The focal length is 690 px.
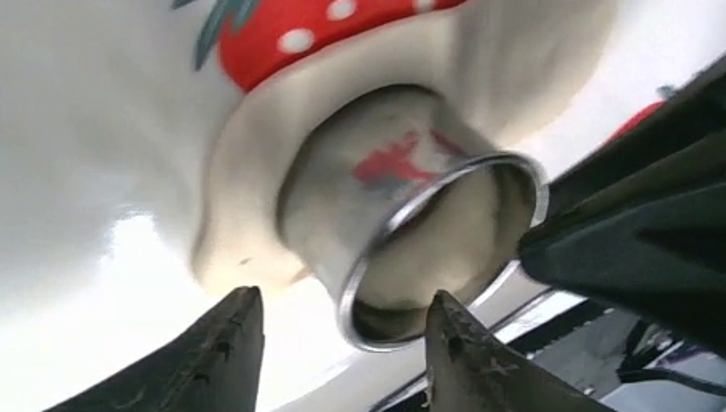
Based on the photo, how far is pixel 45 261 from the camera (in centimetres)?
14.4

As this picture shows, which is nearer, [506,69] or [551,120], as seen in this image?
[506,69]

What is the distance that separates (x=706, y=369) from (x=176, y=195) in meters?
0.395

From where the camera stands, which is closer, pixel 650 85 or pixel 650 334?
pixel 650 85

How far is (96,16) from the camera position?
118 mm

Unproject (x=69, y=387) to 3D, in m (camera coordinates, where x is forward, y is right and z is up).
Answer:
(0.173, -0.075, -0.046)

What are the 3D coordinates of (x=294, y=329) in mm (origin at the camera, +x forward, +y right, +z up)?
(211, -21, -38)

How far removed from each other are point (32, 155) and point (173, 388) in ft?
0.213

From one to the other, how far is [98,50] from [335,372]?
0.509 feet

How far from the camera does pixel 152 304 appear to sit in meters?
0.170

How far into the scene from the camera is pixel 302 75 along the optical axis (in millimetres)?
148

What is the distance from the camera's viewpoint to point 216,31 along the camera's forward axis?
0.132 metres

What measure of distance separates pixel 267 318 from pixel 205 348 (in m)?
0.097

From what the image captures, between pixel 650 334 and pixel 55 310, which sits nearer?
pixel 55 310

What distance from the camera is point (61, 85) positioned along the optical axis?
12.2 centimetres

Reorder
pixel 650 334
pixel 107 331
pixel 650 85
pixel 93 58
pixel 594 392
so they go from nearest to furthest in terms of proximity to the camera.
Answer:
pixel 93 58
pixel 107 331
pixel 650 85
pixel 650 334
pixel 594 392

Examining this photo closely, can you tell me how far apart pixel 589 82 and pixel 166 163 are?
13.6cm

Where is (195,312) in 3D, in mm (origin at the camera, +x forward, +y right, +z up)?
(180, -44, -28)

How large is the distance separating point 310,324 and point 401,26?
0.101 m

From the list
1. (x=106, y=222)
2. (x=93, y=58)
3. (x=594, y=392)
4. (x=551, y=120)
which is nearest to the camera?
(x=93, y=58)

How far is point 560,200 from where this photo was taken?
0.178 metres

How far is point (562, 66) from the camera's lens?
0.642 ft

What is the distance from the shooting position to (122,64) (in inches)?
4.96
